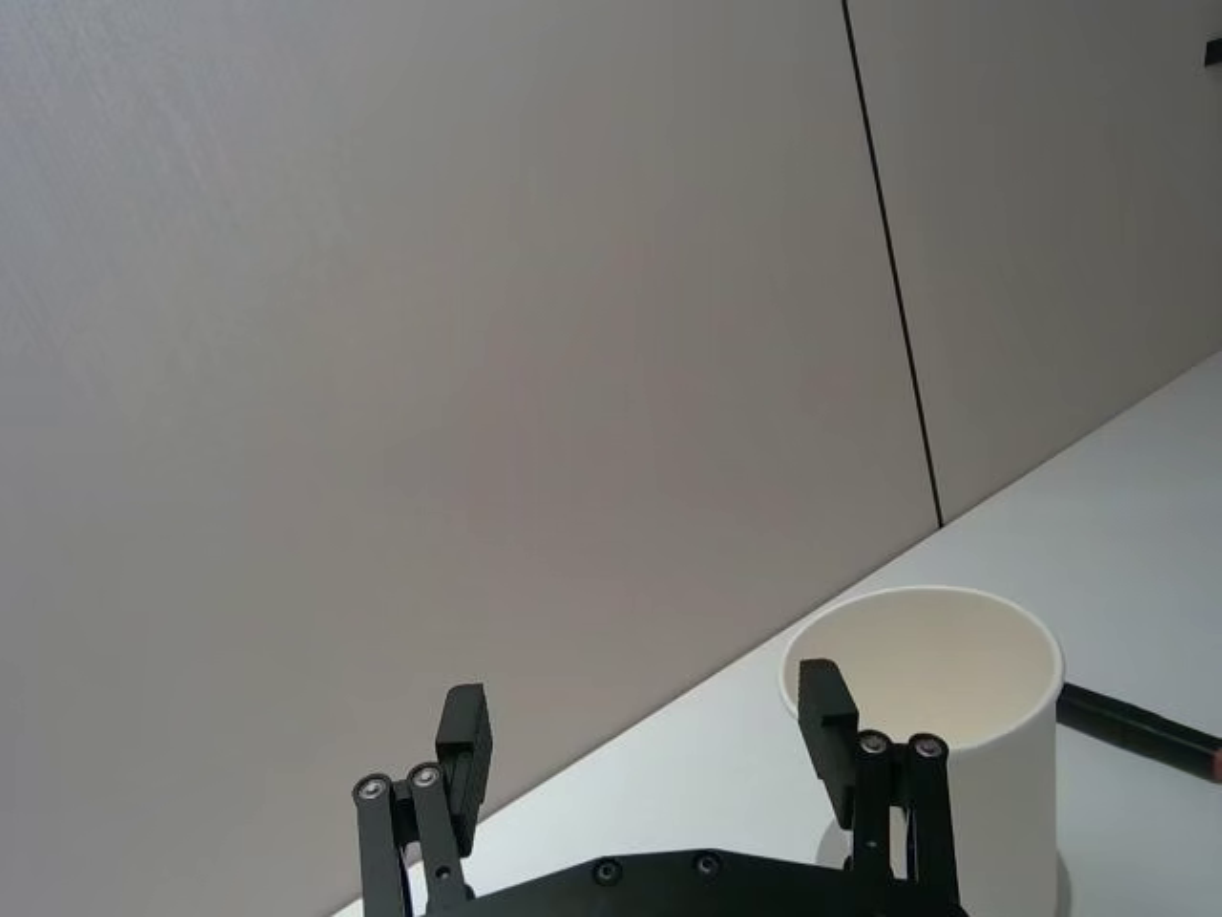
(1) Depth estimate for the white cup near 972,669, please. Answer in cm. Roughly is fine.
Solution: 27 centimeters
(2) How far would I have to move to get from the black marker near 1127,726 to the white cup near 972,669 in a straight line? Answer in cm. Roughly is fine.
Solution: 11 centimeters
